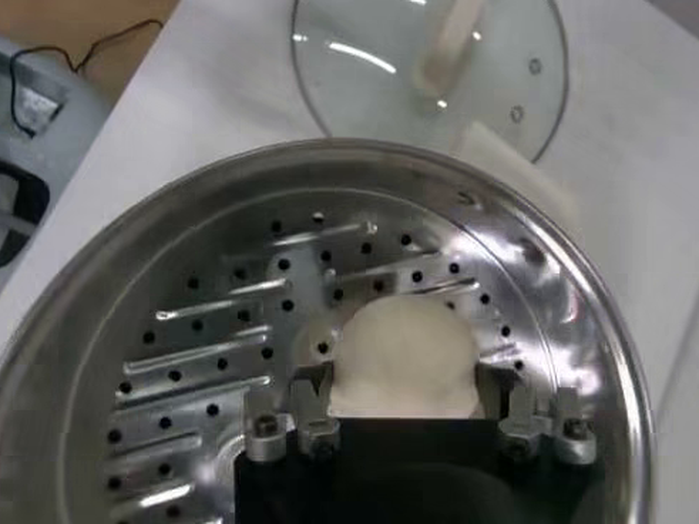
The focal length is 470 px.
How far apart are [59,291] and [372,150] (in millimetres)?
136

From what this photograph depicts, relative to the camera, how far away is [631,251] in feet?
1.541

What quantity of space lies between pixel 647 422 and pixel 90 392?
0.277 meters

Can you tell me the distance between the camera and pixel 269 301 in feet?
0.864

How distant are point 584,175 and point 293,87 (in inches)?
11.95

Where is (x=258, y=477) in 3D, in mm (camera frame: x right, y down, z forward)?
(-26, 62, 136)

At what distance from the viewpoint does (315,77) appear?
426mm

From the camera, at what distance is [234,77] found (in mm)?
420

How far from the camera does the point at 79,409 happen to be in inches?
9.36

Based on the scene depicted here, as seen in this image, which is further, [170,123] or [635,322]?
[635,322]

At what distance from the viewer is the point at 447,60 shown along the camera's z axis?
38.1 centimetres

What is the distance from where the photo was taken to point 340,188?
0.828ft

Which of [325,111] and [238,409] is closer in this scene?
[238,409]

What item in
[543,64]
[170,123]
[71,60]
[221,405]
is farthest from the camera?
[71,60]

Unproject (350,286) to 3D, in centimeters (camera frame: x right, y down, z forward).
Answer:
(0.1, 1.4, 27.0)

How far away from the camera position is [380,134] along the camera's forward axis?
0.432 m

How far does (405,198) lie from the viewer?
259 millimetres

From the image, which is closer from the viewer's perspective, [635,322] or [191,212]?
[191,212]

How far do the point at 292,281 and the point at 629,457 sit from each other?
196 millimetres

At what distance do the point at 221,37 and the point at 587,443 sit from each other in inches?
16.64

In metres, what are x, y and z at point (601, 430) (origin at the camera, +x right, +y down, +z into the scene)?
(0.132, 0.088, 0.233)

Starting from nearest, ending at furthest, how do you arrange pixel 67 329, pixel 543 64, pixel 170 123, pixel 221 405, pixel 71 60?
1. pixel 67 329
2. pixel 221 405
3. pixel 170 123
4. pixel 543 64
5. pixel 71 60

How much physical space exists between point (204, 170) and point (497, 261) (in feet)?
0.535
